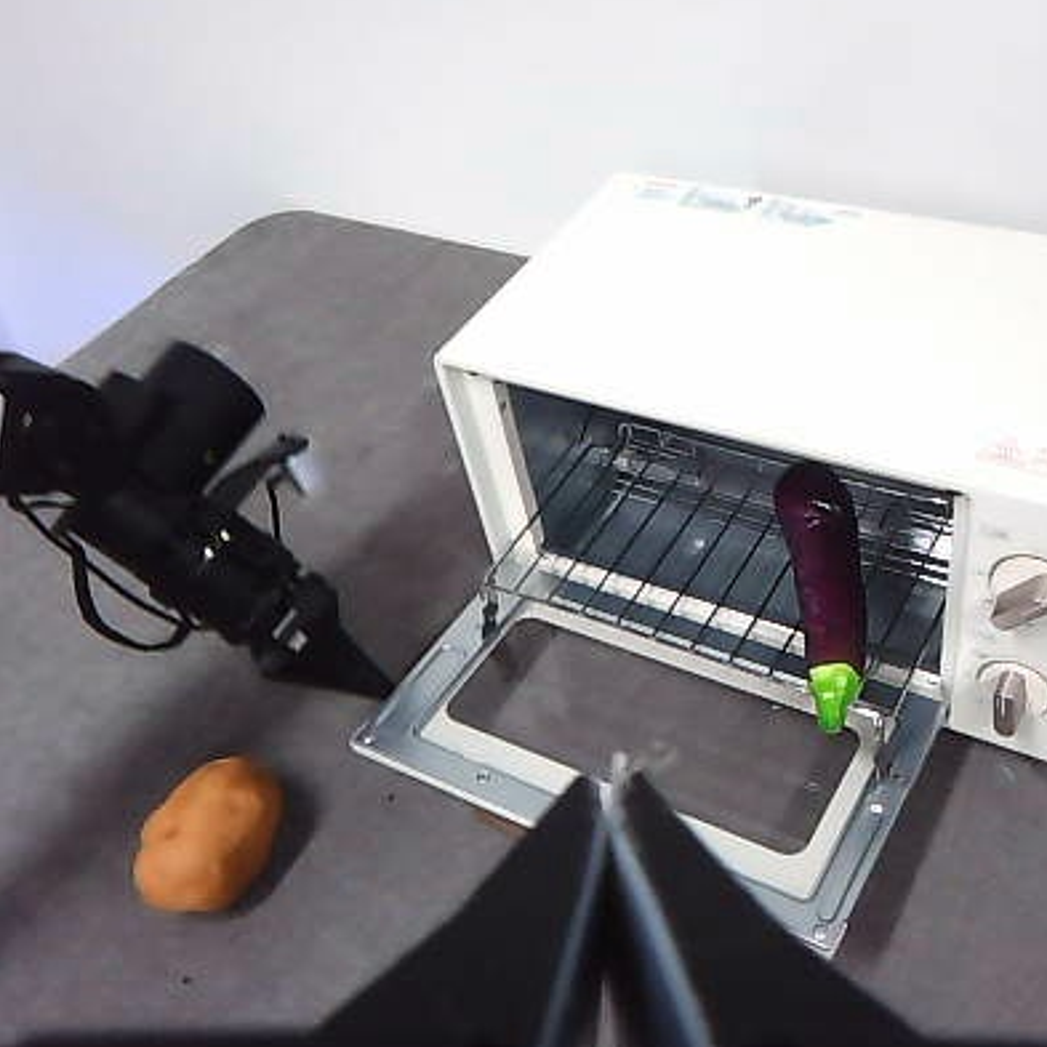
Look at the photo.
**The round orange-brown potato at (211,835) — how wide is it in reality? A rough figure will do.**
~7 centimeters

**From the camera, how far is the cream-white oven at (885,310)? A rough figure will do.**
~63 centimeters

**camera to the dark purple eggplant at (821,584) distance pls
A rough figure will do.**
~61 centimeters

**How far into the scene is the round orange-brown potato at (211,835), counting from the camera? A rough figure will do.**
~63 centimeters

